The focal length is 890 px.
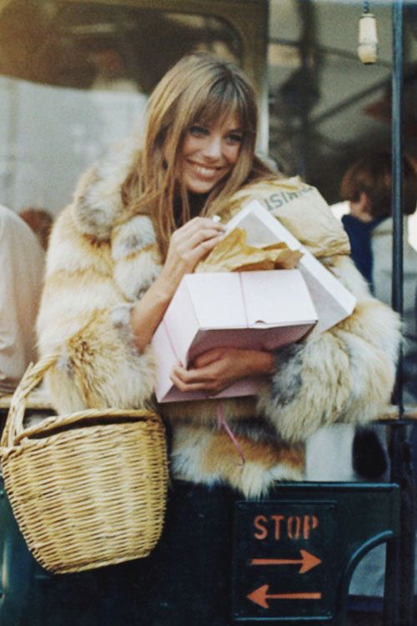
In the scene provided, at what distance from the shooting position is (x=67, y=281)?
8.55 ft

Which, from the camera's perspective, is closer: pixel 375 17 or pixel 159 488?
pixel 159 488

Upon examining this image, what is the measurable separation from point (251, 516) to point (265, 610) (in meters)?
0.28

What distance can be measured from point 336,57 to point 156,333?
1359 millimetres

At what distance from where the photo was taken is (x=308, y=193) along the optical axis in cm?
264

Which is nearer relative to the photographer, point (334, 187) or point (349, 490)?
point (349, 490)

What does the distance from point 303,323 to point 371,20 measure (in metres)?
1.08

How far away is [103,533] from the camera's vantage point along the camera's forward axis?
229cm

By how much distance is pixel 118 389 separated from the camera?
2.42 metres

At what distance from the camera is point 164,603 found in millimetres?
2594

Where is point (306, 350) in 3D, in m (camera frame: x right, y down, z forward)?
(0.27, 0.10, 2.42)

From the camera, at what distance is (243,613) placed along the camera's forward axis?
2594 mm

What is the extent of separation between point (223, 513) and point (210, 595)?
24cm

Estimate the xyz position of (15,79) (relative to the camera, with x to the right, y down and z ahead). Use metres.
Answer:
(-0.69, -0.83, 3.19)

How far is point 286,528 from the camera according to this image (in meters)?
2.60

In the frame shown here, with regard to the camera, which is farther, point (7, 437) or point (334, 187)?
point (334, 187)

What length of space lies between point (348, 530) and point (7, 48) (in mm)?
2016

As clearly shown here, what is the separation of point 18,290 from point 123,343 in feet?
2.11

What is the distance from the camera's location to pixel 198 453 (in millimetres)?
2584

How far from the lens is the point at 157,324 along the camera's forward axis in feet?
8.00

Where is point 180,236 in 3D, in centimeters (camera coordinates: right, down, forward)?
(-7, -21, 239)
